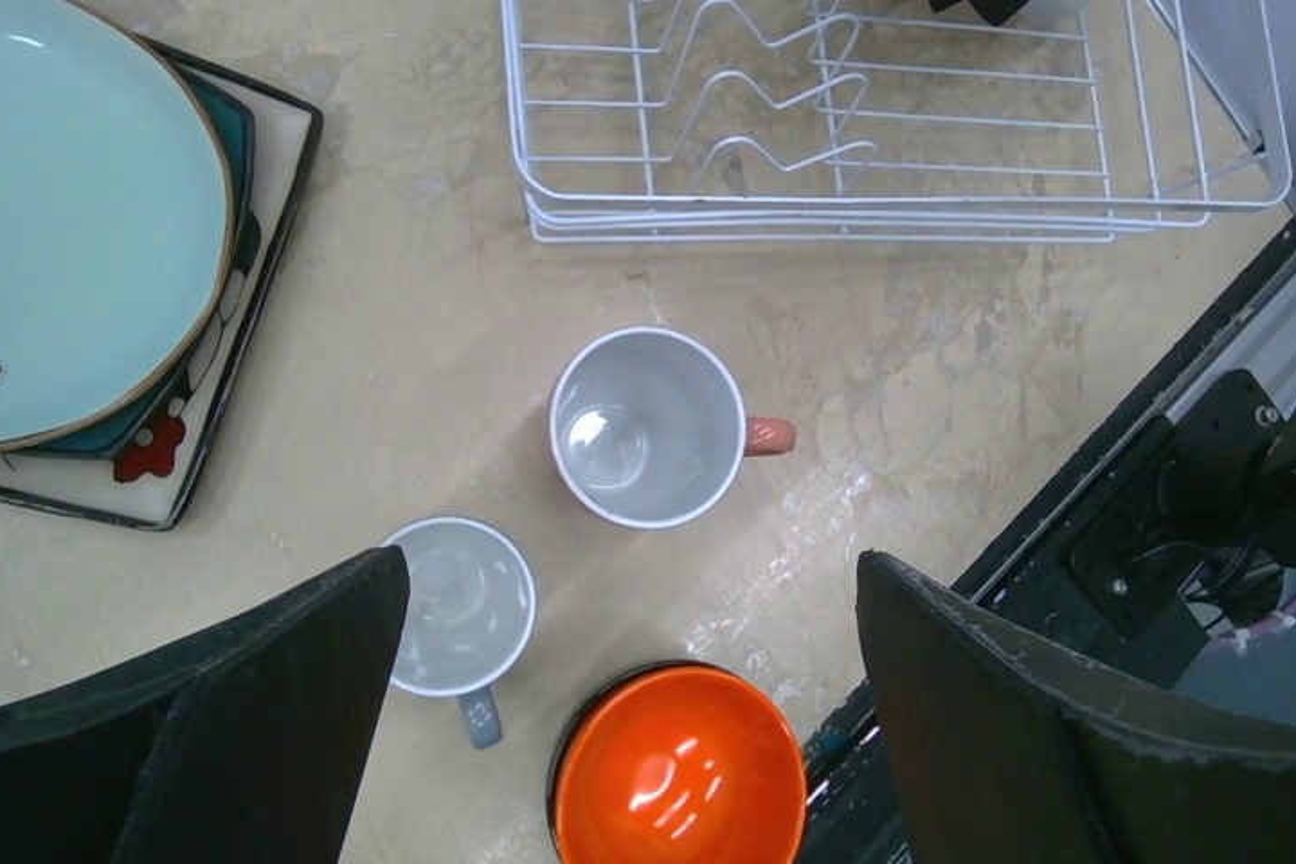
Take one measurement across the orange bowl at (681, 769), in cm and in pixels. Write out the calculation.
Physical span: about 10.8 cm
Opposite edges: (557, 764), (801, 764)
Span in pixels = 801 - 557 = 244 px
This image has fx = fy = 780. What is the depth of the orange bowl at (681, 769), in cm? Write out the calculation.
Distance from the camera = focal length * physical span / span in pixels = 780 * 10.8 / 244 = 34.5 cm
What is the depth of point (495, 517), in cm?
39.3
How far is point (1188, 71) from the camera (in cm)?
54.9
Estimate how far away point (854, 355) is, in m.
0.46
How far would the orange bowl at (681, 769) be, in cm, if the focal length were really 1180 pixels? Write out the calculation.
Distance from the camera = focal length * physical span / span in pixels = 1180 * 10.8 / 244 = 52.2 cm
